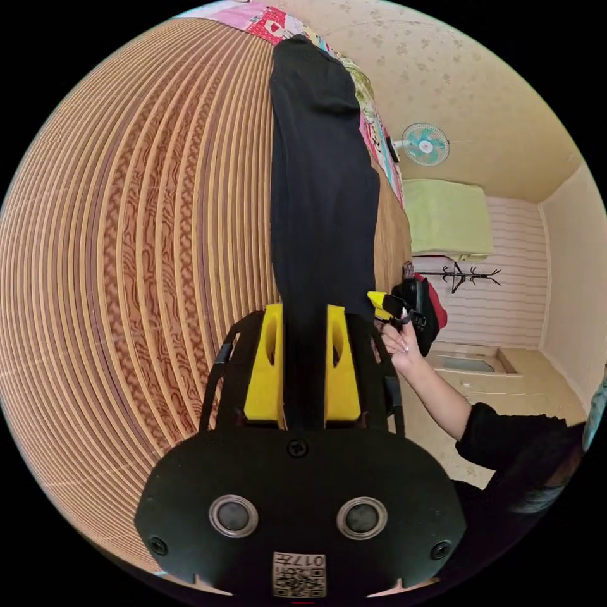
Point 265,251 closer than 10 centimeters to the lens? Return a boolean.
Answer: false
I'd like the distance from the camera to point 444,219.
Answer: 161.8 centimeters
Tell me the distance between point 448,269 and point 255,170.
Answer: 271.7 centimeters
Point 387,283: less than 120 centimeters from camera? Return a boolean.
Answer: true
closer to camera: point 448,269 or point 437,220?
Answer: point 437,220
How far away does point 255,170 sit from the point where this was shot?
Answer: 13.0 centimeters
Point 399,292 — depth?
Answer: 67.5 centimeters
